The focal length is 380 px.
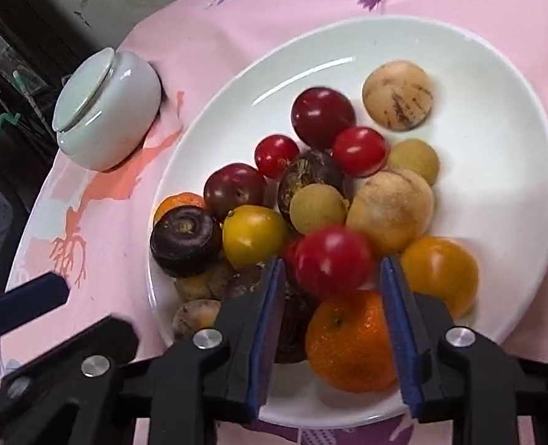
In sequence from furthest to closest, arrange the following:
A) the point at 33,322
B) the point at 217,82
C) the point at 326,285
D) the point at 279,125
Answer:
1. the point at 33,322
2. the point at 217,82
3. the point at 279,125
4. the point at 326,285

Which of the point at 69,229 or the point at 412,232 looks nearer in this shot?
the point at 412,232

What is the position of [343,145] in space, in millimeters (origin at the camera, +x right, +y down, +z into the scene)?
(38, -42, 203)

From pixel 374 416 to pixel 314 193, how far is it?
0.336ft

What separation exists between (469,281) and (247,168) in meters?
0.14

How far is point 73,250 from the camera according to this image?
1.238 ft

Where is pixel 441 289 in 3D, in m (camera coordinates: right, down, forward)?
(0.065, 0.028, 0.138)

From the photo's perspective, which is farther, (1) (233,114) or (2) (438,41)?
(1) (233,114)

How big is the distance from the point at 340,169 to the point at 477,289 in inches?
3.77

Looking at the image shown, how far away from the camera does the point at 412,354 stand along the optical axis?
0.07 metres

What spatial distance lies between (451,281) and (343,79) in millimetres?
167

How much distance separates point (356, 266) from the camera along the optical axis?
0.496ft

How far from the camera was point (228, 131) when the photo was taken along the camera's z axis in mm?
286

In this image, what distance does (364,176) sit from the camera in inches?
8.04

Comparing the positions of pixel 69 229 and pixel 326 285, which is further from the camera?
pixel 69 229

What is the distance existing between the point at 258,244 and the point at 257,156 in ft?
0.21

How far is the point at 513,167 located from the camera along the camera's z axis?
0.531 ft

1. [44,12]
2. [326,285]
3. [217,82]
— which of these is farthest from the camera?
[44,12]

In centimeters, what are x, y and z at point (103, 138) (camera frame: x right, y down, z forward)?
(-17.7, -7.8, 35.4)

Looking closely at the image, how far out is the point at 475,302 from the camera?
15.1 centimetres

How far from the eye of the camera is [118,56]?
1.173 feet

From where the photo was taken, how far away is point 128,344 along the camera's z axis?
124 mm

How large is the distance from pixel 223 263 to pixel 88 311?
191mm
